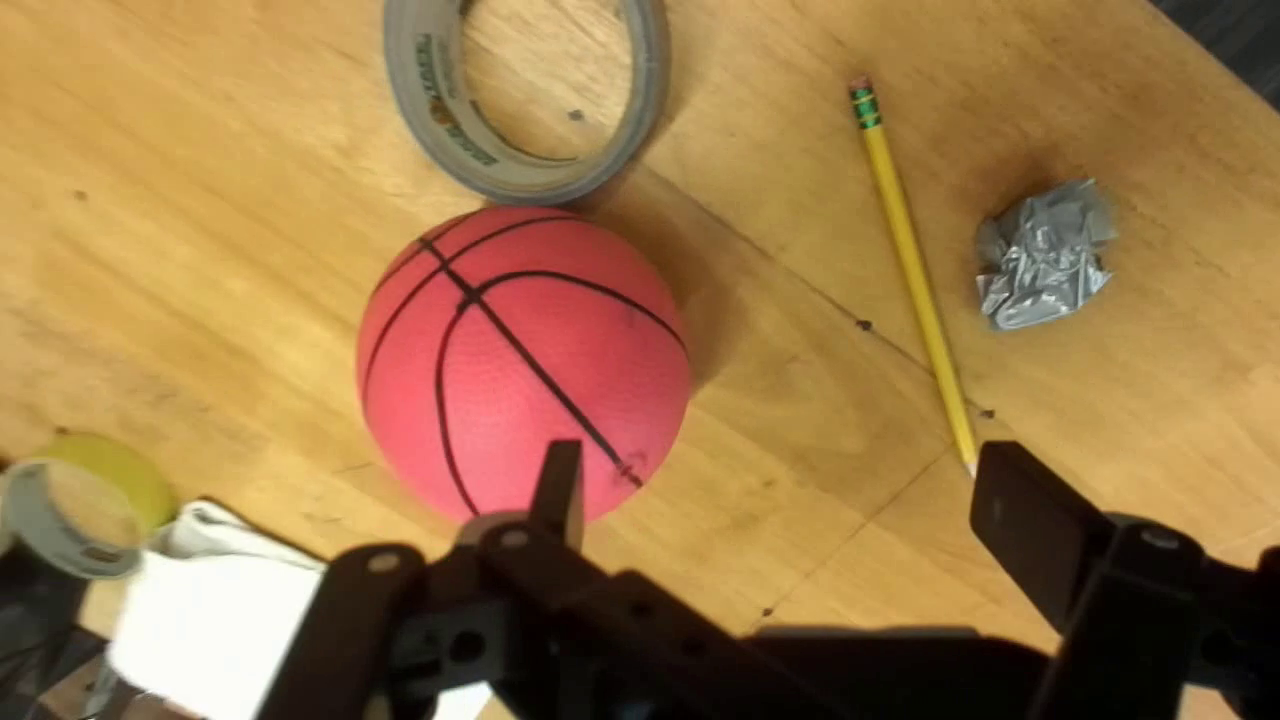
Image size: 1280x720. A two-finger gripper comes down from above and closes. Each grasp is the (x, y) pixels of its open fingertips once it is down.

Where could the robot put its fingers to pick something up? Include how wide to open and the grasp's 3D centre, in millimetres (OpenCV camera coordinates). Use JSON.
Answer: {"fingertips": [[948, 325], [1129, 168]], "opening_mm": 82, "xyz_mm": [148, -43, 278]}

